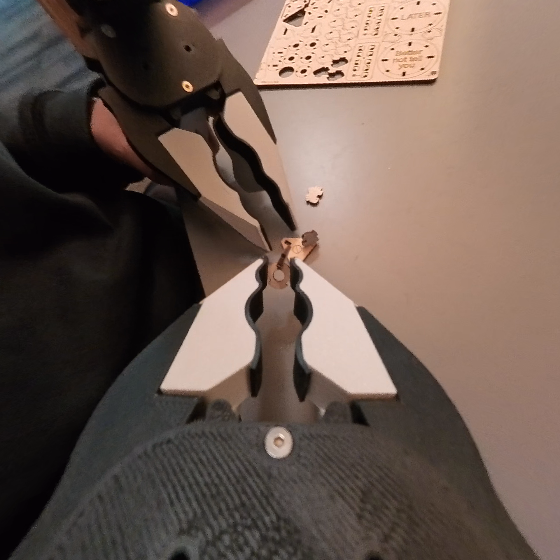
**Question:** What's the depth to point <425, 362> in inches?
**Answer:** 6.1 inches

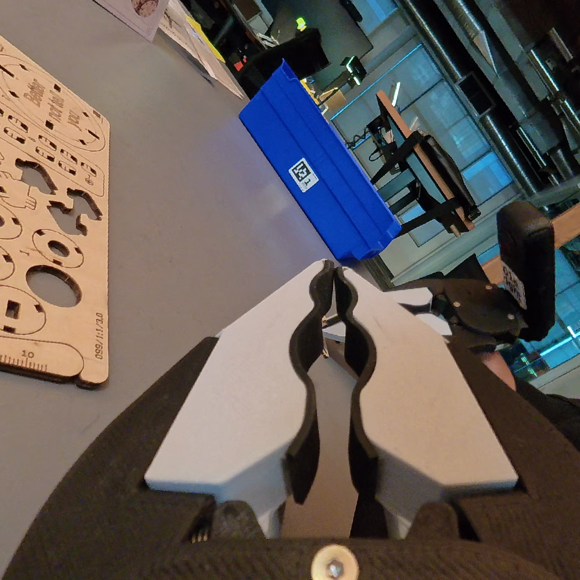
**Question:** What's the depth to point <557, 426> in inches?
**Answer:** 12.1 inches

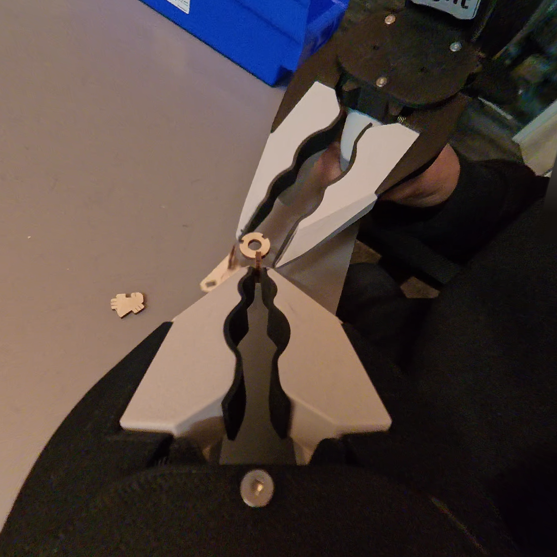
**Question:** What's the depth to point <148, 245> in inches?
**Answer:** 7.1 inches

